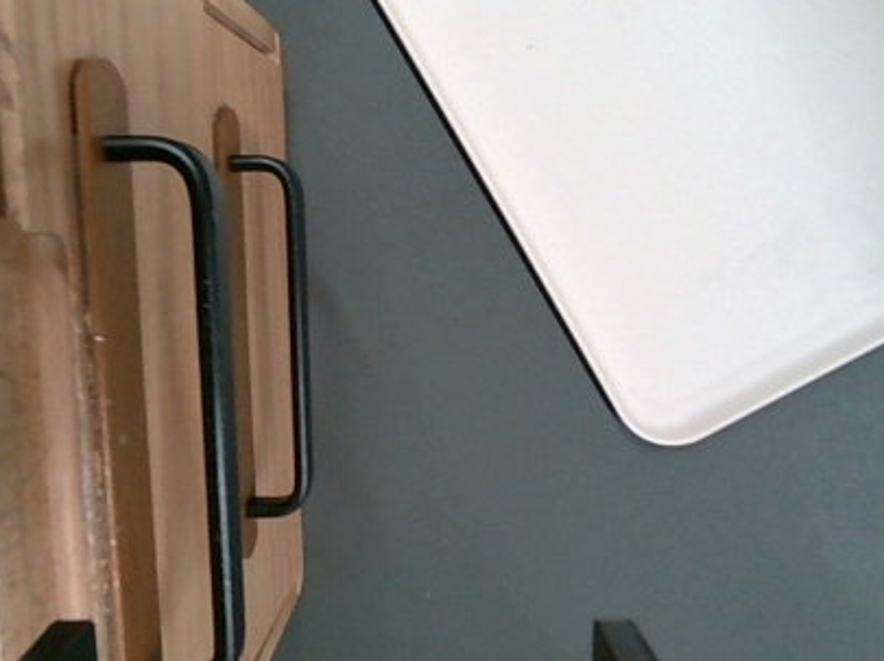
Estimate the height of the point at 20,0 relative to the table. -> Approx. 12.1 in.
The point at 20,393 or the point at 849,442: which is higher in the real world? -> The point at 20,393.
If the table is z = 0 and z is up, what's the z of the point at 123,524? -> Approx. 11.2 in.
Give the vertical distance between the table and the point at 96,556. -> Approx. 11.6 in.
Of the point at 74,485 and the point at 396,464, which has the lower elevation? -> The point at 396,464.
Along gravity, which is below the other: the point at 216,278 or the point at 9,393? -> The point at 216,278.
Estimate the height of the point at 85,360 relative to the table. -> Approx. 11.4 in.
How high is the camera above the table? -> Approx. 19.7 in.
